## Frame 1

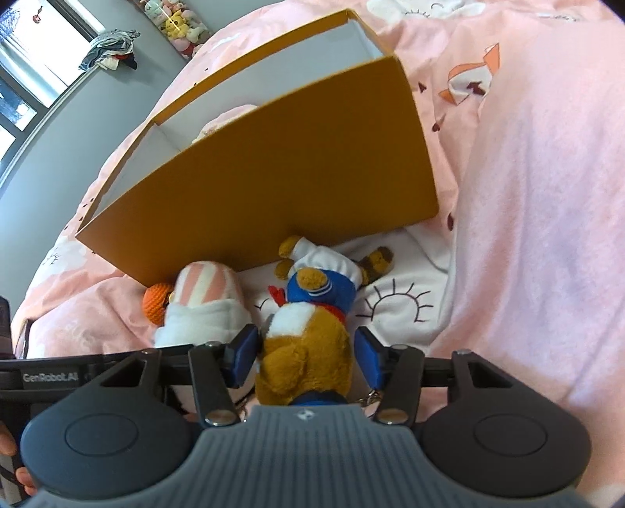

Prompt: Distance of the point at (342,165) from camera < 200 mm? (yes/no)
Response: yes

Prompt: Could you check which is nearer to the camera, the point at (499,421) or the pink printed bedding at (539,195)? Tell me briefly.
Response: Closer: the point at (499,421)

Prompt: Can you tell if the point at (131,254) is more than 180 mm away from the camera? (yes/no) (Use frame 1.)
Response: yes

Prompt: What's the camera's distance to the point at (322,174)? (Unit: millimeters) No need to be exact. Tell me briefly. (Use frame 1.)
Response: That's 153 mm.

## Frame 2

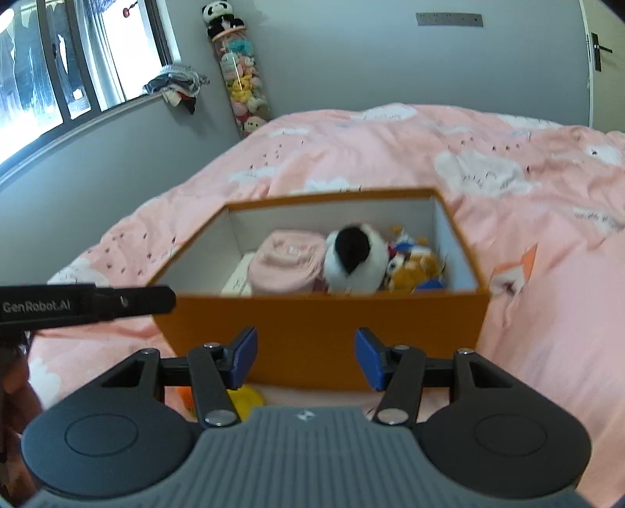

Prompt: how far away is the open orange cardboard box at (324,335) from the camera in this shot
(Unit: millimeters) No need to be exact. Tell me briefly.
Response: 202 mm or so.

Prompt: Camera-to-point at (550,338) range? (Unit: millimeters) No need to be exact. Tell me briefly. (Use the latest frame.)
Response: Approximately 153 mm.

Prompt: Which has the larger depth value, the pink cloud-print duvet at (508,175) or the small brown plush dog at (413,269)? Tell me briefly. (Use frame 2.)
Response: The farther one is the pink cloud-print duvet.

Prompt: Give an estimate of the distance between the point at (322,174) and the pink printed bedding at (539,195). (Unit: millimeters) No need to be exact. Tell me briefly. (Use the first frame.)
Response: Around 109 mm.

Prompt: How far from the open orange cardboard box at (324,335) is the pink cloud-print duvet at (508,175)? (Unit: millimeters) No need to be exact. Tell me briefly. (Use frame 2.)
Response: Around 494 mm.

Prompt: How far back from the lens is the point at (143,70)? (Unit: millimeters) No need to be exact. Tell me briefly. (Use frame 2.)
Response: 1430 mm or so.

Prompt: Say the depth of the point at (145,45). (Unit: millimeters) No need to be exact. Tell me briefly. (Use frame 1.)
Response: Maybe 1305 mm.

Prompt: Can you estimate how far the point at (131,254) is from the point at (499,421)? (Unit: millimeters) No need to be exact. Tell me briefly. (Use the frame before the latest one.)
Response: Roughly 275 mm in a straight line.

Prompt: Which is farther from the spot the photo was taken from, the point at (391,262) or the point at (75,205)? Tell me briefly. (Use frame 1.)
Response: The more distant is the point at (75,205).

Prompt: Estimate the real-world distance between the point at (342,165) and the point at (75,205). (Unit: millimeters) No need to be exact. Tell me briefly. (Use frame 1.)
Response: roughly 1519 mm

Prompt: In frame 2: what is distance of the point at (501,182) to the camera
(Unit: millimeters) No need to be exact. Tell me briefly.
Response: It's 446 mm away.

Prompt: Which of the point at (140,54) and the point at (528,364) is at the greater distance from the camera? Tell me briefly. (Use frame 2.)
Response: Farther: the point at (140,54)

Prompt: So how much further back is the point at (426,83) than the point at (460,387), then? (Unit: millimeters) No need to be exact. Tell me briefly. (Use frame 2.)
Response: Approximately 1412 mm.

